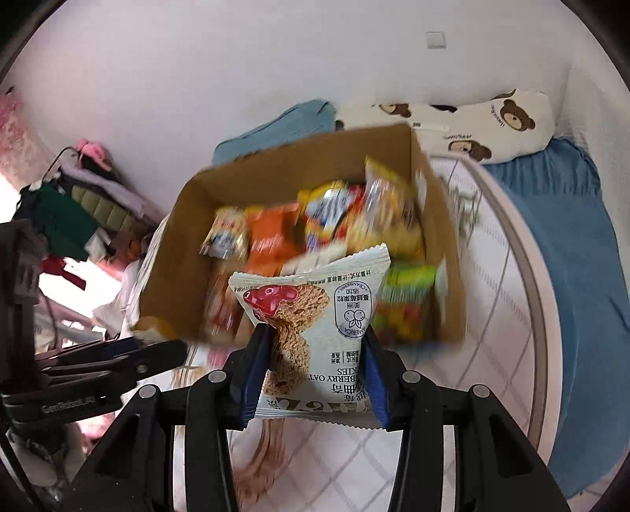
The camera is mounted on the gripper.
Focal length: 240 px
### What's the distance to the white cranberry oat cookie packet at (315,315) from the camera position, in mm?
101 mm

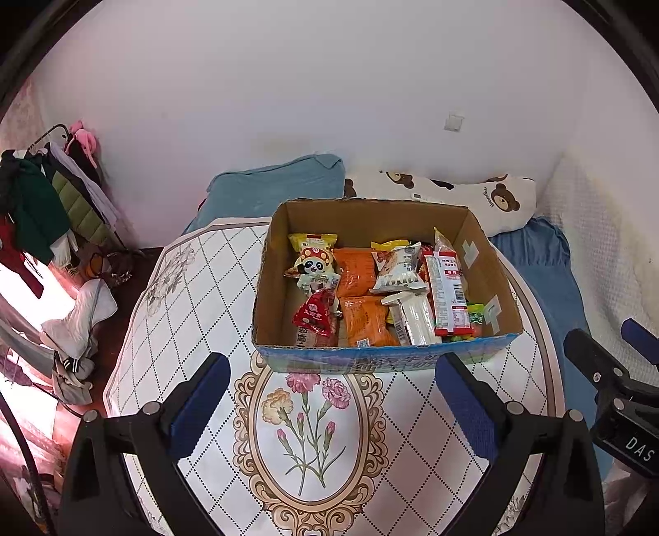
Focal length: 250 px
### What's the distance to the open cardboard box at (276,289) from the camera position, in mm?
357 mm

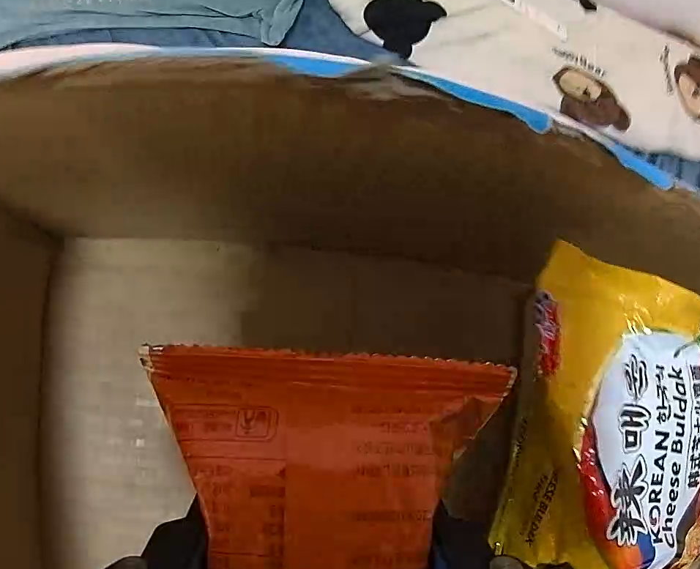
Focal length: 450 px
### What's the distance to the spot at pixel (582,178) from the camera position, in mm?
100 mm

